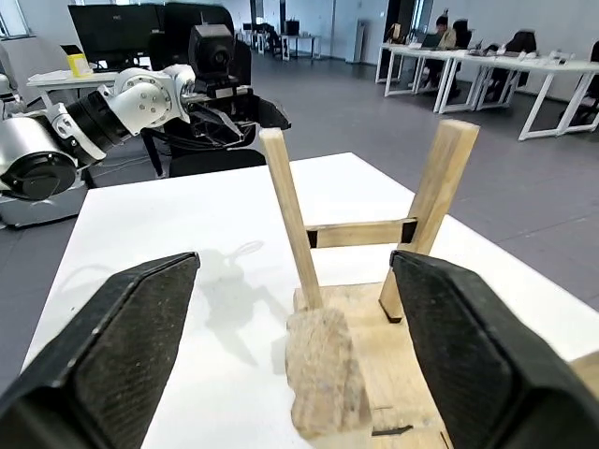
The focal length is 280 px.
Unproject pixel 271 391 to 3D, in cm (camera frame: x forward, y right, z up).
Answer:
(30.1, -2.6, -15.8)

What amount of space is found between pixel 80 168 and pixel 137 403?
38.1cm

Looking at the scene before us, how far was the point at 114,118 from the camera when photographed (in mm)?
339

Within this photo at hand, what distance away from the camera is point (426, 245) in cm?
27.5

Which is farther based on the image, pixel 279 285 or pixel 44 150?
pixel 279 285

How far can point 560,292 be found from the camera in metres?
0.408

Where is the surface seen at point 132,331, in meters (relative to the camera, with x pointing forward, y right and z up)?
(0.064, -0.037, -0.020)

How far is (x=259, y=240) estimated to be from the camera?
509mm

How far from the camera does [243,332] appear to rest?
36.0 centimetres

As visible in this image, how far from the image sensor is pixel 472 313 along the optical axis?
0.198 ft

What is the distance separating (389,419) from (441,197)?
20.8 cm

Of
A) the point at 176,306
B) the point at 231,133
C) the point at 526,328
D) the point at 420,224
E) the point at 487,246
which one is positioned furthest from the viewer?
the point at 487,246

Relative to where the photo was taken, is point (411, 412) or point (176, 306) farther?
point (411, 412)

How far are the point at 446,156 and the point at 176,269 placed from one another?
0.737ft

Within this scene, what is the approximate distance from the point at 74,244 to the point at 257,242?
327mm

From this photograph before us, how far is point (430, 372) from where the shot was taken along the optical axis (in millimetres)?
76

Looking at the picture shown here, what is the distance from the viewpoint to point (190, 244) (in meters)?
0.503

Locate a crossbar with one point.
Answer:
(360, 233)
